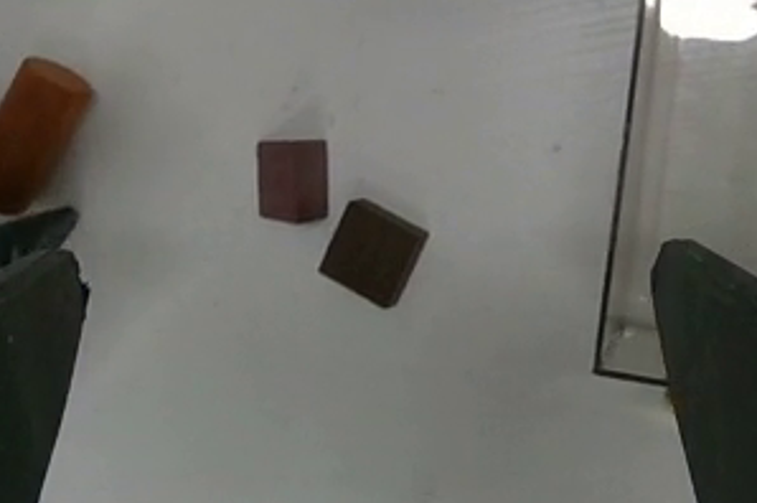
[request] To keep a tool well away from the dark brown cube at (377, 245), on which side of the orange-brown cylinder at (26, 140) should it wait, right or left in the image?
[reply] Left
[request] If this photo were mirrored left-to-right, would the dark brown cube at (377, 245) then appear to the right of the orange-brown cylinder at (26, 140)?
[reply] No
